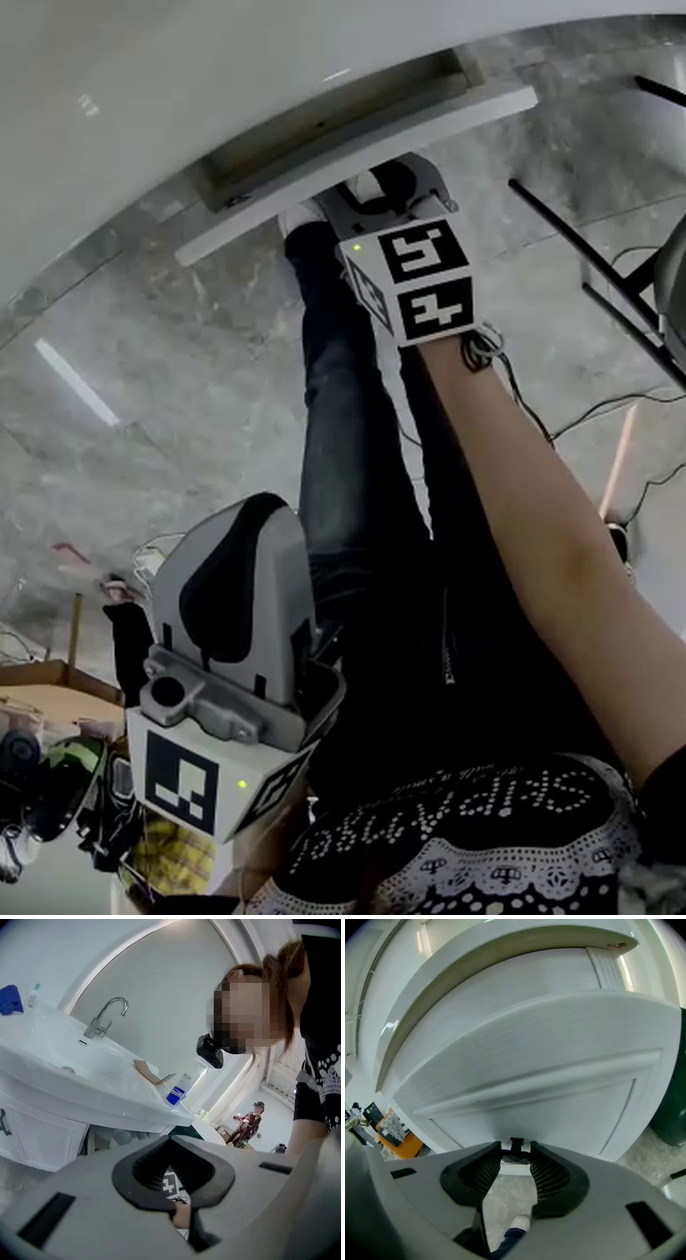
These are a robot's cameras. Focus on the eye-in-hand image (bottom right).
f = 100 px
Pick the farther one: point (x=429, y=1050) or point (x=498, y=1008).

Point (x=429, y=1050), it's more distant.

I'm checking: point (x=502, y=1009) further than 6.6 inches from the camera? Answer yes or no.

No

Is point (x=444, y=1027) in excess of 2.2 inches from the lens? Answer yes or no.

Yes

Find the depth of point (x=511, y=1000).

Somewhere near 4.5 inches.

Please tell me the depth of point (x=497, y=1012) as seen from the camera.

Approximately 4.6 inches.

What depth does the camera see point (x=451, y=1026) at?

Approximately 5.1 inches.

